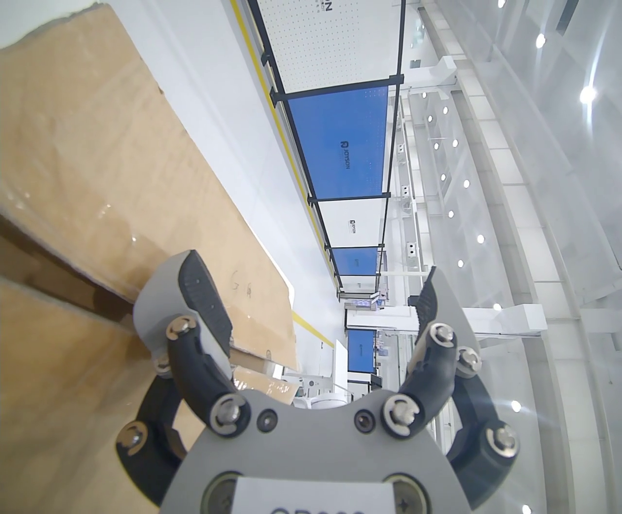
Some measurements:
Measured from the camera, the spot at [337, 243] is 4.27 m away.
Relative to the camera, the spot at [343, 190] sits at a depth of 3.10 m.
In terms of distance to the camera, between the spot at [399, 266] and the spot at [249, 16] the larger belongs to the spot at [399, 266].
By my estimate, the spot at [376, 233] is 3.89 m from the camera.
In this photo, of the spot at [404, 264] and the spot at [191, 23], the one closer to the camera is the spot at [191, 23].
